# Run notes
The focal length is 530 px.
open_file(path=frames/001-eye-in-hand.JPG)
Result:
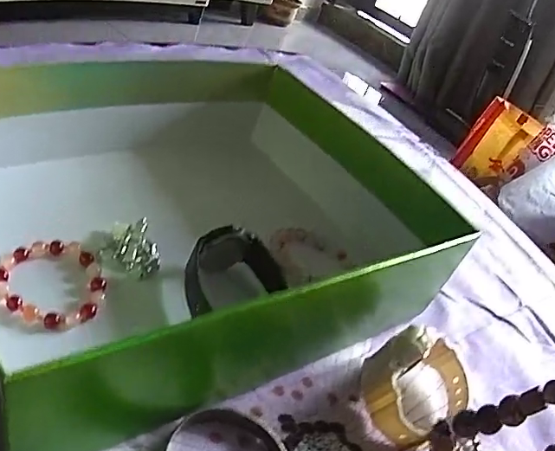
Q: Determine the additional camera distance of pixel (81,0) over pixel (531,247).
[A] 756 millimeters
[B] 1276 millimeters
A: B
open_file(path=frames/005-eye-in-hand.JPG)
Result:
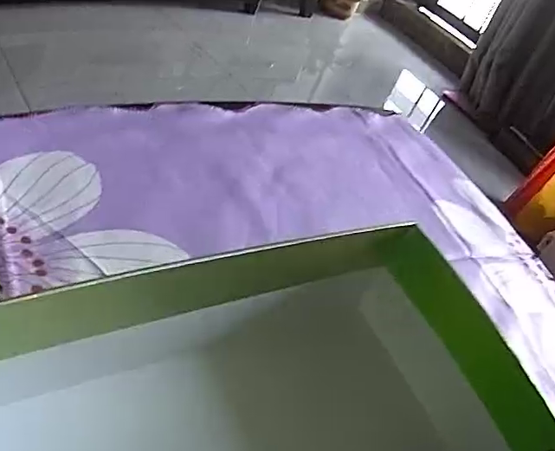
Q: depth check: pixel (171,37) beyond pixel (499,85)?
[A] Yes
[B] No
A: B
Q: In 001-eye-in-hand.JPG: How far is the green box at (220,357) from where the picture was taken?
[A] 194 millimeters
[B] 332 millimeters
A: A
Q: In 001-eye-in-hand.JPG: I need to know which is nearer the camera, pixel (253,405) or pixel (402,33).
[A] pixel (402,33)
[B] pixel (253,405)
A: B
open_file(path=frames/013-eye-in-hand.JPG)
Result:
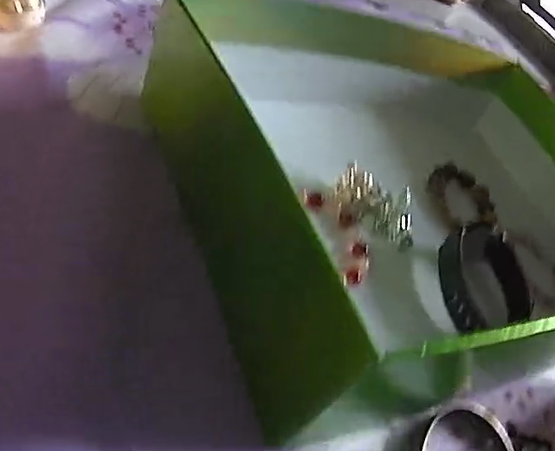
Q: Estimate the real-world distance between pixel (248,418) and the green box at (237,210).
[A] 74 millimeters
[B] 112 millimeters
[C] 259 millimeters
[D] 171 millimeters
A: A
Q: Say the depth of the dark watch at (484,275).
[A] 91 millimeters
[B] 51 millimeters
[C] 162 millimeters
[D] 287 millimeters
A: D
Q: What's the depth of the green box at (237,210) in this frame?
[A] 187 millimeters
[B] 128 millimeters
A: A
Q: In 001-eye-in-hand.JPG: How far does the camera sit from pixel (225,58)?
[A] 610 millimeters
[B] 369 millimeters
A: A
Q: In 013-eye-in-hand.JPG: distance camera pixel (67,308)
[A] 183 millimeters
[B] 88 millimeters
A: A
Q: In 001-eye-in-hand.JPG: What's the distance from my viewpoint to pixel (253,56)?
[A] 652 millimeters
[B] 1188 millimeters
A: A
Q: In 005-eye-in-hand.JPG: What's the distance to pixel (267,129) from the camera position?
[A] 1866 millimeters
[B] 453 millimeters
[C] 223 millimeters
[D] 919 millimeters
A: B
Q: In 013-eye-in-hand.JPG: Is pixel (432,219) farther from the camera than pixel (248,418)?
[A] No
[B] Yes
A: B
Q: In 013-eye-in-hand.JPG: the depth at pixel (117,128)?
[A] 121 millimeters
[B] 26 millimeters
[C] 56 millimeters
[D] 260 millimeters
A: D
